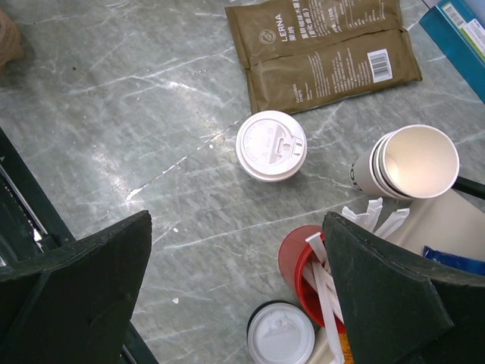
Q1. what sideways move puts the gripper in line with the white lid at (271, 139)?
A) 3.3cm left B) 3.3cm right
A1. B) 3.3cm right

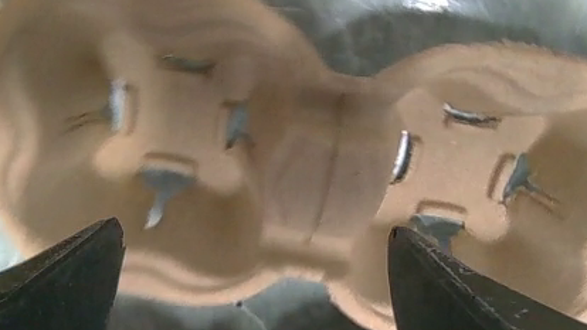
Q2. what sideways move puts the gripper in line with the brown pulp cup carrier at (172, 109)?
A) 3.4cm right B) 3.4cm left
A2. B) 3.4cm left

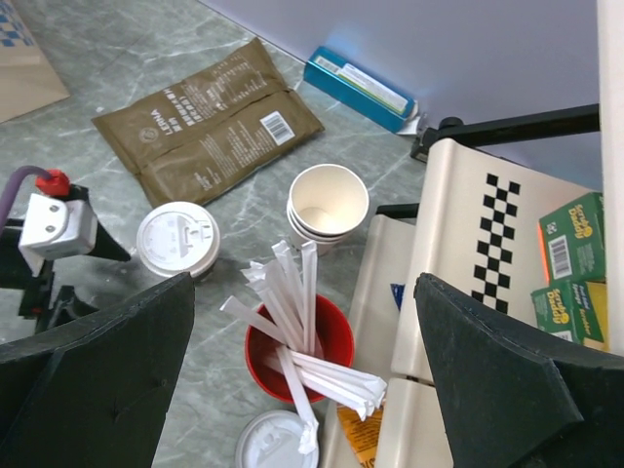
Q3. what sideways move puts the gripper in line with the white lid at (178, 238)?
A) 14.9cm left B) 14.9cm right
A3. A) 14.9cm left

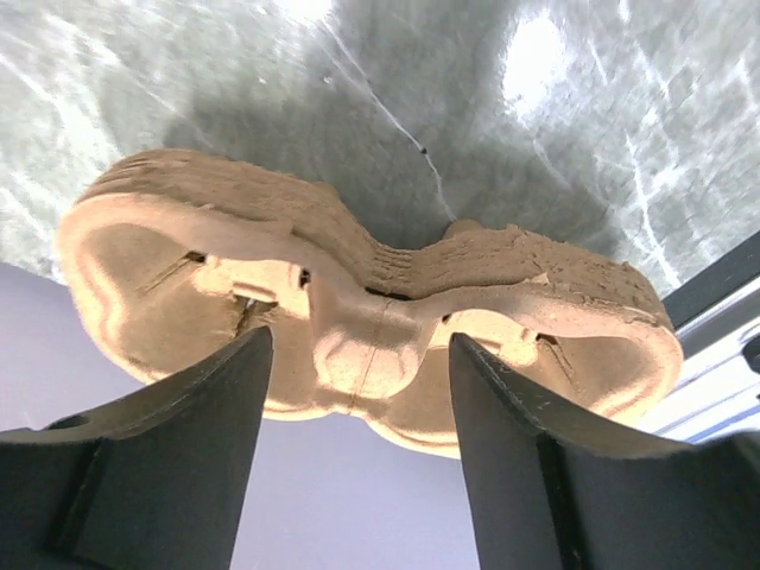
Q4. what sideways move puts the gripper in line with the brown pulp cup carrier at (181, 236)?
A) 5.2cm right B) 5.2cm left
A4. B) 5.2cm left

